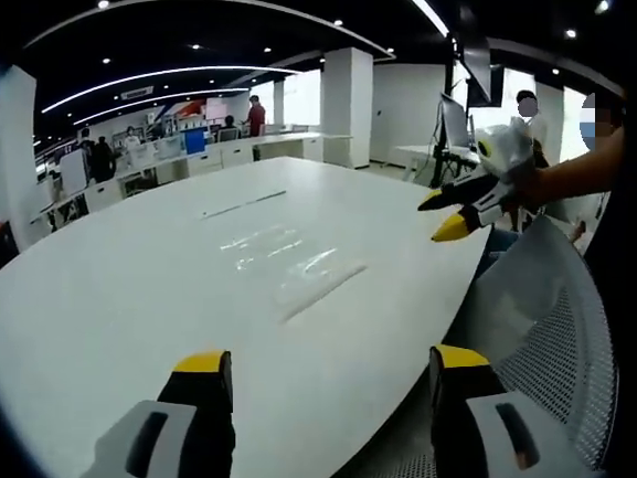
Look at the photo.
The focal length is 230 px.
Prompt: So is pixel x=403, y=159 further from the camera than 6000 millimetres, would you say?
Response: no

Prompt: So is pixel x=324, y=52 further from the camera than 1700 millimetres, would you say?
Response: yes

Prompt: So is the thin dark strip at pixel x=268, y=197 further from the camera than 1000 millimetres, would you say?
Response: no

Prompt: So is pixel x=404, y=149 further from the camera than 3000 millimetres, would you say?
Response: no

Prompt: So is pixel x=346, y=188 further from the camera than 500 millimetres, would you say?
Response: yes

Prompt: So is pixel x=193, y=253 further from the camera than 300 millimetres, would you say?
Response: yes

